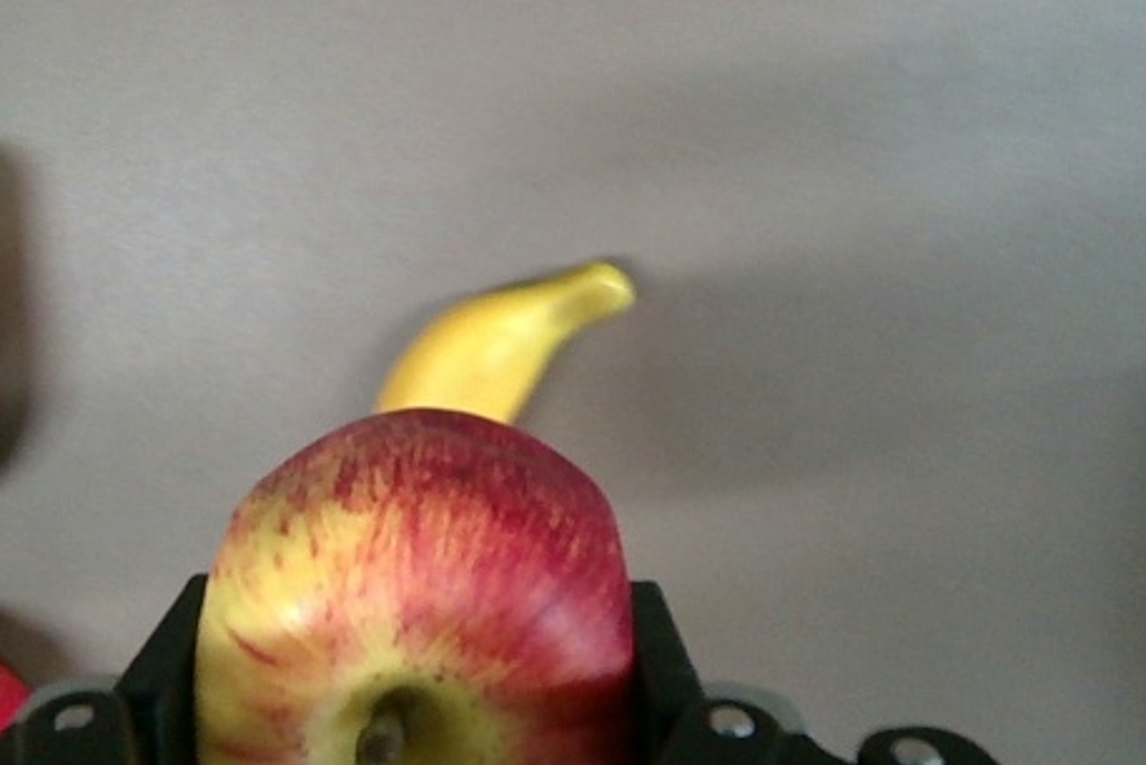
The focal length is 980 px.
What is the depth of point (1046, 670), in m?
0.327
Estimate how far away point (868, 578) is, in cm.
32.4
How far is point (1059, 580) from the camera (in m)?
0.323
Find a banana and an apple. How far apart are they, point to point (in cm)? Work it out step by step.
Banana: at (480, 357), depth: about 28.8 cm
Apple: at (417, 620), depth: about 12.6 cm
Gap across the image: about 2.4 cm
Depth gap = 28.8 - 12.6 = 16.2 cm
Straight-line distance = sqrt(gap across the image^2 + depth gap^2) = sqrt(2.4^2 + 16.2^2) = 16.4 cm
